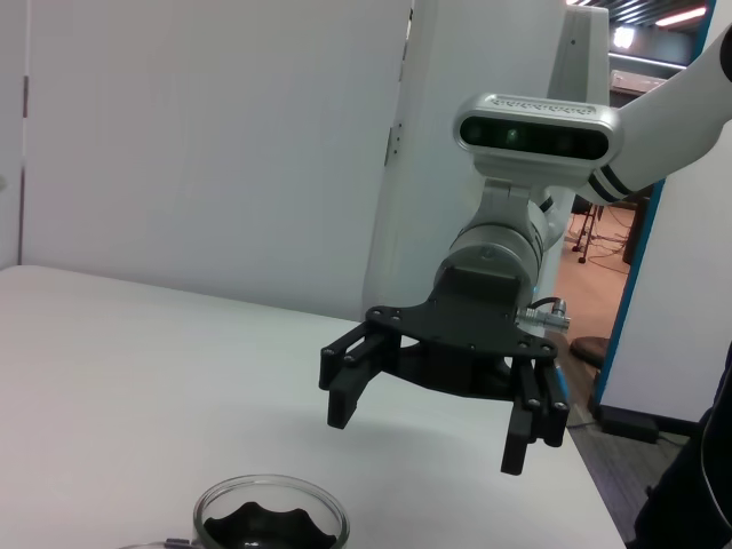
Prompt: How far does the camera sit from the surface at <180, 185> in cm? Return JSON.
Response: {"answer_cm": 77.6}

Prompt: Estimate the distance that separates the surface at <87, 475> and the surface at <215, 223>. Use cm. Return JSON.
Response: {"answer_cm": 40.2}

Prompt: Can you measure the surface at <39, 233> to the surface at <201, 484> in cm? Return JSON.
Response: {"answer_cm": 47.5}

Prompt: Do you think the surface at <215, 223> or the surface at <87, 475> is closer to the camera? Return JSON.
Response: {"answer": "surface at <87, 475>"}

